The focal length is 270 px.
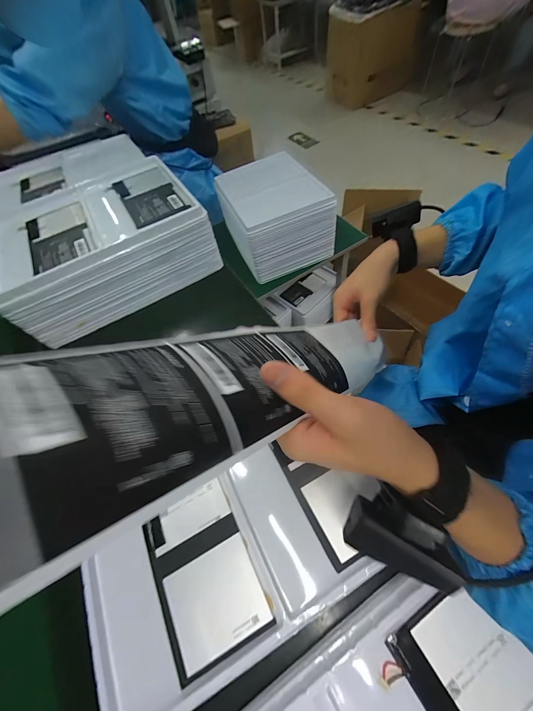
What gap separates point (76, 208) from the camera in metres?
0.45

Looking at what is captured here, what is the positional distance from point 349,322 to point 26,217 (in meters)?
0.57

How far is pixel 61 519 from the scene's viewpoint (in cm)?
7.9

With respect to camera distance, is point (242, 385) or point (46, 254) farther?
point (46, 254)

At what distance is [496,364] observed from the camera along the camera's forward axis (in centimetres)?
23.2

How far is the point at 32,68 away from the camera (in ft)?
1.76

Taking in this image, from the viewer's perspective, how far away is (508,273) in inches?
7.84

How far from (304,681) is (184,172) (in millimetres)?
1125

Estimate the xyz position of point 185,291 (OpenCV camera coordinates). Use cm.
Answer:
(-14.8, -11.7, 49.2)

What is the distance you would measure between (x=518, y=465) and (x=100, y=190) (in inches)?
27.06

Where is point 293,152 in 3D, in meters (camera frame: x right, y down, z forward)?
(0.194, -1.450, 1.930)

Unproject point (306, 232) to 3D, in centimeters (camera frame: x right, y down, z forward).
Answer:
(10.4, -32.0, 70.3)

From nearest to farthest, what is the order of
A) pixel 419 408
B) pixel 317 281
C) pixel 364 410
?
pixel 364 410
pixel 419 408
pixel 317 281

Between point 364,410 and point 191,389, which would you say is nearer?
point 191,389

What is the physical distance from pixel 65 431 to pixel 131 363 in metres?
0.05

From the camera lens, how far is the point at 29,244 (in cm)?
42.1

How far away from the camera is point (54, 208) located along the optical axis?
1.542ft

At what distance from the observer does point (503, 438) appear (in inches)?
13.75

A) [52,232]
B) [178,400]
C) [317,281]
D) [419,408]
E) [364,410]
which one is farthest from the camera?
[317,281]

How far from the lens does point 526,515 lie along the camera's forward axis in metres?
0.19

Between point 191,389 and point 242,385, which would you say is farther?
point 242,385

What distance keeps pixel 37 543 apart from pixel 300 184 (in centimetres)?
85.7

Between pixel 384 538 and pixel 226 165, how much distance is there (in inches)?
61.76
